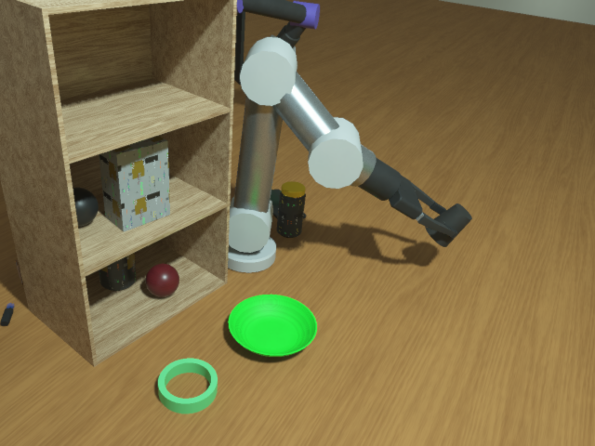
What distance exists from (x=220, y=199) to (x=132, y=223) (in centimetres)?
18.7

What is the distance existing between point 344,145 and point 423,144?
1031 mm

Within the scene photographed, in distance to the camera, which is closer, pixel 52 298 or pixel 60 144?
pixel 60 144

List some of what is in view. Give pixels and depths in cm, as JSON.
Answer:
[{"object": "ball", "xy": [162, 280], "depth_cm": 103.2}, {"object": "cup", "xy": [453, 220], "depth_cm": 113.5}, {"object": "jar", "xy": [291, 209], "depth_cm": 126.5}]

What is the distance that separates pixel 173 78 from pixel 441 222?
0.619m

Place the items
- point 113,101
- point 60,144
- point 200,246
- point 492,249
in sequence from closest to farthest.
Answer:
point 60,144
point 113,101
point 200,246
point 492,249

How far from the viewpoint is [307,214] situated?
142.0 centimetres

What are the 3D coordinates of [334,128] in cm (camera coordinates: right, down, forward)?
(6.7, -17.3, 98.6)

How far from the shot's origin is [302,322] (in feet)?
3.400

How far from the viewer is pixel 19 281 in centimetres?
108.0

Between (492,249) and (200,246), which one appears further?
(492,249)

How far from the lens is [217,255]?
1115mm

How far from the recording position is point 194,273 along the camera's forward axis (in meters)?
1.146

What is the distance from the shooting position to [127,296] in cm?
106.2

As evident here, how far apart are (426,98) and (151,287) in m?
1.706

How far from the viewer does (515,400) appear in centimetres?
94.6

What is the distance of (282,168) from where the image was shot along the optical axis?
1.639 m

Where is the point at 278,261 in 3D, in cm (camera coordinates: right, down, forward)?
(-4.4, 8.8, 122.6)
